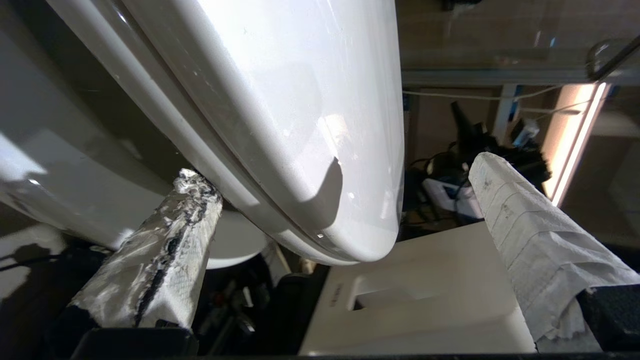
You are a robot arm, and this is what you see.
I want to know how far the spot at pixel [448, 74] is from the camera. Answer in a sentence.
It's about 134 cm away.

